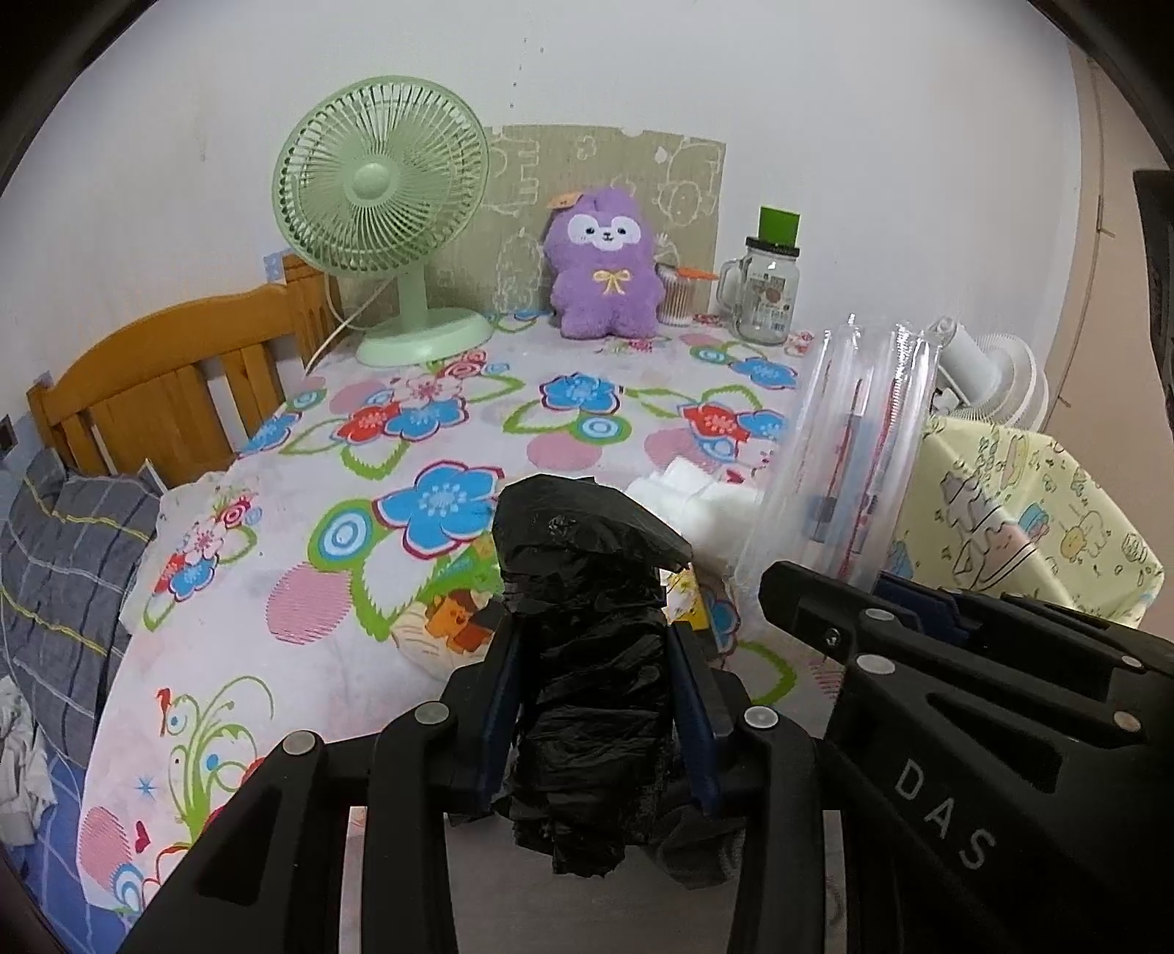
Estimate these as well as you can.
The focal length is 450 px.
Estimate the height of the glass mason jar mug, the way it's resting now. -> 121 millimeters
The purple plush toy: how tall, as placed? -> 162 millimeters
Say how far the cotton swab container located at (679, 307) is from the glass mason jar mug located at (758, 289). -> 113 millimeters
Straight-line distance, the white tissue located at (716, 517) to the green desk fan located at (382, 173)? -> 392 millimeters
